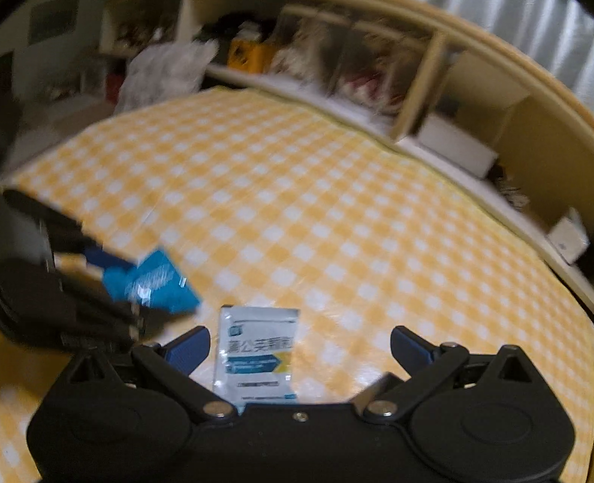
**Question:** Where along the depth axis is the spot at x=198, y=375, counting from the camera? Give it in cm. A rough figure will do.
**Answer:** 19 cm.

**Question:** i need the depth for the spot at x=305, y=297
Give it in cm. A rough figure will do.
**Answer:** 26 cm.

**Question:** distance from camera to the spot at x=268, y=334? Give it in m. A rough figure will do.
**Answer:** 0.22 m.

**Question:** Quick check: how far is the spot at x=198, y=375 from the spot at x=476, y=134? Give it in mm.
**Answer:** 705 mm.

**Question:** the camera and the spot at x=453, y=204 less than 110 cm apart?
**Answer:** Yes.

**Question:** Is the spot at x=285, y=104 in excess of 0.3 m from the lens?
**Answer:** Yes.

